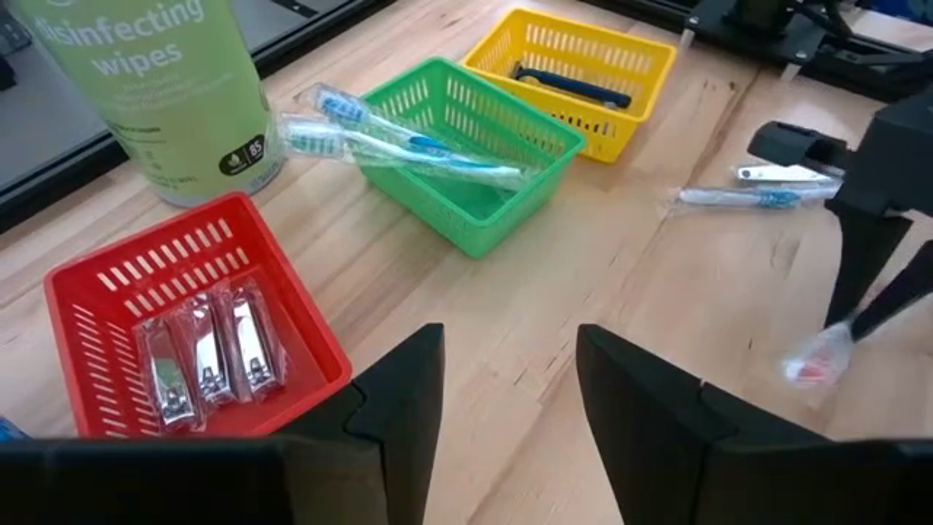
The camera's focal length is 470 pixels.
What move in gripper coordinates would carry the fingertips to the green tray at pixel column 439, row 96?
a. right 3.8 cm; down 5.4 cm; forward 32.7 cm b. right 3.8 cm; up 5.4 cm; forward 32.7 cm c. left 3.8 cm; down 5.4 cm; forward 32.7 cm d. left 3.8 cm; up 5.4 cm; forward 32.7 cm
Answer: d.
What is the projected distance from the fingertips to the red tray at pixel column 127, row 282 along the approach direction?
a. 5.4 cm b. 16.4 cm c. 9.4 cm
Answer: b.
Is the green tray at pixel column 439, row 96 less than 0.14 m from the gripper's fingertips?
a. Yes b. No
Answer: b.
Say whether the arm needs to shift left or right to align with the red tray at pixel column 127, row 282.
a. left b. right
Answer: a.
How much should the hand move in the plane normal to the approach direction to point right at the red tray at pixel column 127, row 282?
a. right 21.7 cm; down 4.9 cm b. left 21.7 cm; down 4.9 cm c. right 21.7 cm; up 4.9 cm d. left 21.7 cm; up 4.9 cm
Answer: b.
